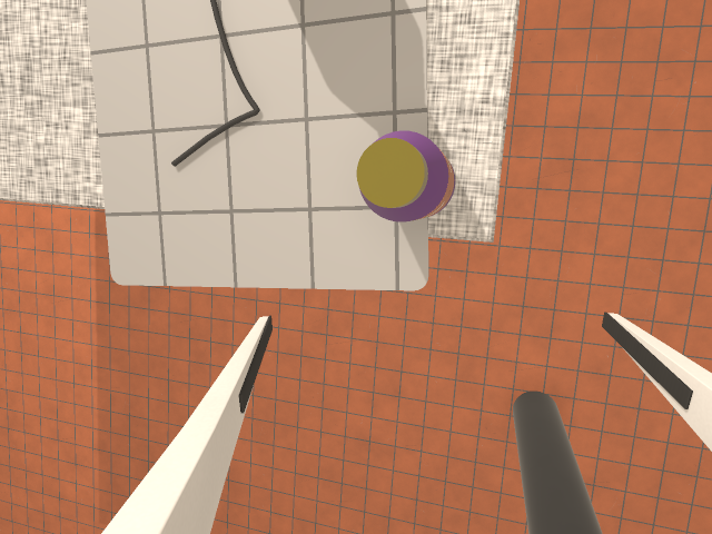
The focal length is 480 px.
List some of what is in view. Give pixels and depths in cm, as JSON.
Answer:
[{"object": "bottle", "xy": [405, 177], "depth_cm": 20.7}]

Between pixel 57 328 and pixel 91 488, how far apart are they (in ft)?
1.510

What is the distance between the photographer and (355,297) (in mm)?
1072

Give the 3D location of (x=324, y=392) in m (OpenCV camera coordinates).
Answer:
(-0.074, 0.292, 1.121)

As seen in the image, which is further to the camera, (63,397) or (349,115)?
(63,397)

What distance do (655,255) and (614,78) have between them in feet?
1.111

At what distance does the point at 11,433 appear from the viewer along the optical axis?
1395mm

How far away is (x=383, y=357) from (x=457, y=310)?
19.7cm

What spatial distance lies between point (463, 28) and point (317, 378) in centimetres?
93.9

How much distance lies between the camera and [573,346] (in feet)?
3.169

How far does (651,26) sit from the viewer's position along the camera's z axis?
86.3cm

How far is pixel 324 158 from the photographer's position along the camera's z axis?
316 millimetres

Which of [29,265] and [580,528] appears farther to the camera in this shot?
[29,265]

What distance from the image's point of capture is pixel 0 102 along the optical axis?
1.249 ft

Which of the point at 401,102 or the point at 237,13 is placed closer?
the point at 401,102

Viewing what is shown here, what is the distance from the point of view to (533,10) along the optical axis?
2.981 feet

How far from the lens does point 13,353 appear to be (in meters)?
1.354

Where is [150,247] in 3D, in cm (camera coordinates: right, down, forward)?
(-15.3, -1.5, 35.9)
